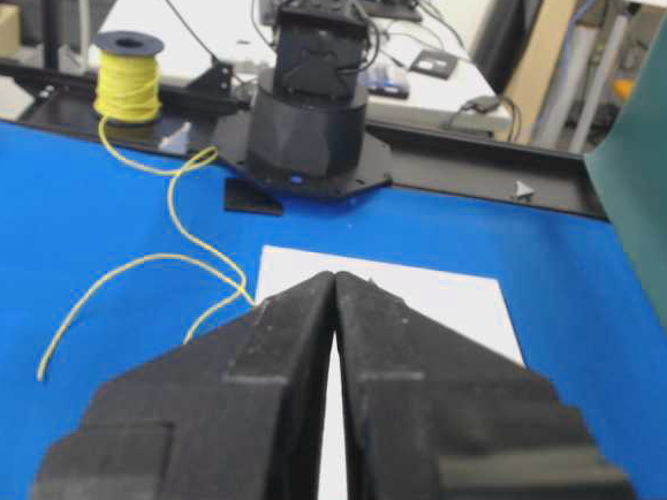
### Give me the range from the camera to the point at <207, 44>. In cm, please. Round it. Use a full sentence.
The point at <207, 44> sits 121 centimetres from the camera.

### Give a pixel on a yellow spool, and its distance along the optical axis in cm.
<129, 73>, 84 centimetres

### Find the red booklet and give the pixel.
I can't answer that: there isn't a red booklet in the photo.

